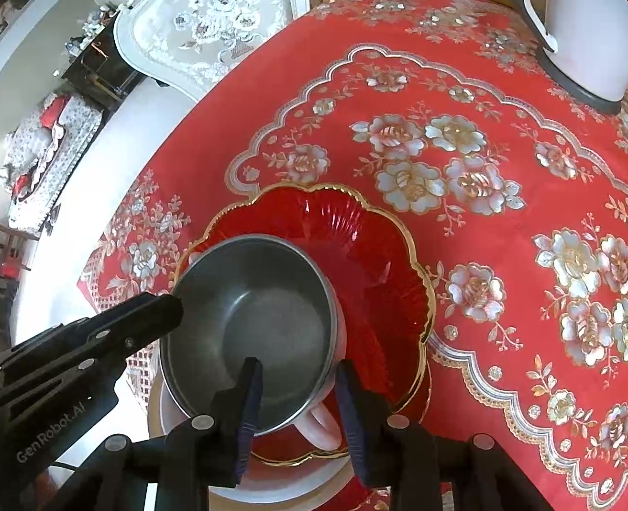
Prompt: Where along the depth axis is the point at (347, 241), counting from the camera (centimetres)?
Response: about 16.8 centimetres

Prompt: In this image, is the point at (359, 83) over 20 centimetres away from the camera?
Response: yep

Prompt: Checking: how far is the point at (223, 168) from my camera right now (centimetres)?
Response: about 32.1 centimetres

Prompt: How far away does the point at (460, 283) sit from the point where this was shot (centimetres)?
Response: about 20.6 centimetres

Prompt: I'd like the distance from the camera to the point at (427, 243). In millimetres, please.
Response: about 223 millimetres

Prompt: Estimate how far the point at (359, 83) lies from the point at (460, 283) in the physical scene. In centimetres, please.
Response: about 24.7 centimetres

